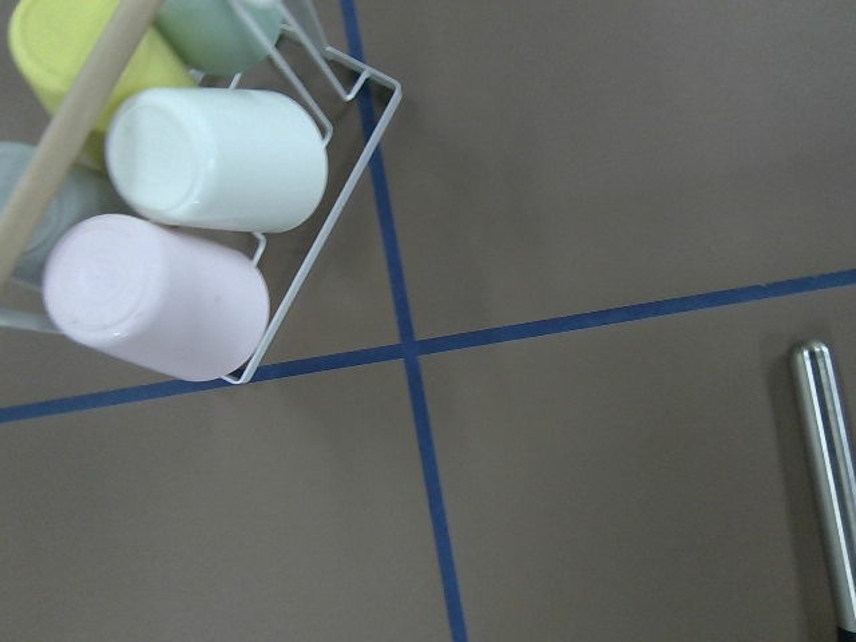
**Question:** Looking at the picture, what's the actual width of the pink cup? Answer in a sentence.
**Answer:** The width of the pink cup is 0.061 m.

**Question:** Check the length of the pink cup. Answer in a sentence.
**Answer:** Tip to tip, the pink cup measures about 0.100 m.

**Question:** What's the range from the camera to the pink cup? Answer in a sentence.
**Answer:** Relative to the camera, the pink cup sits at a depth of 0.259 m.

